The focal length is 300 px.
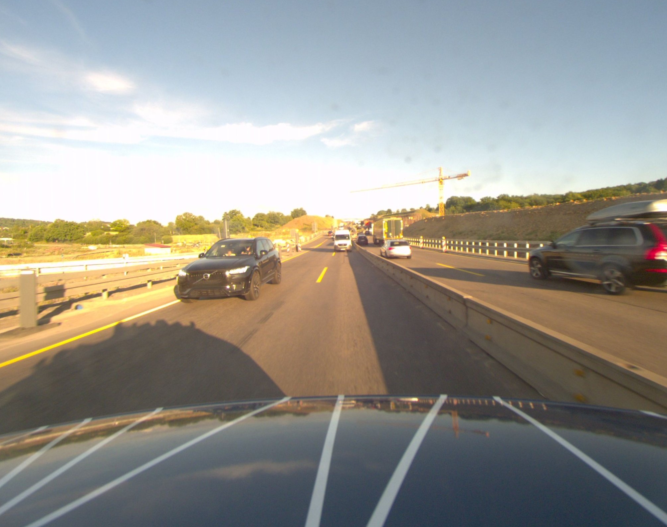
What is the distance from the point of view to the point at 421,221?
255ft

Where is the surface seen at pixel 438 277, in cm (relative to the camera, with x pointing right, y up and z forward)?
(435, -55, 1251)

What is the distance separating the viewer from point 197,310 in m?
7.98

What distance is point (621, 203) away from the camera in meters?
22.6

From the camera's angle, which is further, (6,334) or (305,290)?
(305,290)

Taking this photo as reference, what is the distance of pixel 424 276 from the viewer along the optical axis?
1280 centimetres

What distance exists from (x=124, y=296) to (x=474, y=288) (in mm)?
11643

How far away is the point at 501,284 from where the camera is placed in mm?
10250

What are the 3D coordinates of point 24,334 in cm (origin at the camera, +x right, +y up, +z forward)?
(-575, -130, 591)

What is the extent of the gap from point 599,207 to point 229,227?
3083 centimetres

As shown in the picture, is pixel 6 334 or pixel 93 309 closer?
pixel 6 334

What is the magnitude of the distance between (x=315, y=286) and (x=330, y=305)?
3207mm

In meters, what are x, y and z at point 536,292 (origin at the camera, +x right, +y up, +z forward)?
(5.86, -0.82, 8.68)

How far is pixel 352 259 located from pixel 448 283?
46.7 feet

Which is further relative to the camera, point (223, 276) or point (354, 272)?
point (354, 272)

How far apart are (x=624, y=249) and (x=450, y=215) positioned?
2294 inches

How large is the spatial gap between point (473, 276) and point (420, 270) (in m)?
3.05

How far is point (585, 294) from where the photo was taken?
8146mm

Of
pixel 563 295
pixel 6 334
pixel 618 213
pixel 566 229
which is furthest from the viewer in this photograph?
pixel 566 229

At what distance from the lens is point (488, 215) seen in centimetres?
4454

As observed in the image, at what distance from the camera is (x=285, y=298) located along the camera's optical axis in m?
9.17

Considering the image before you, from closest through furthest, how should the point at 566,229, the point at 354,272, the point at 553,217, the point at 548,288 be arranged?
1. the point at 548,288
2. the point at 354,272
3. the point at 566,229
4. the point at 553,217

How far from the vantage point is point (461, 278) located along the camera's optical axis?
11830 mm
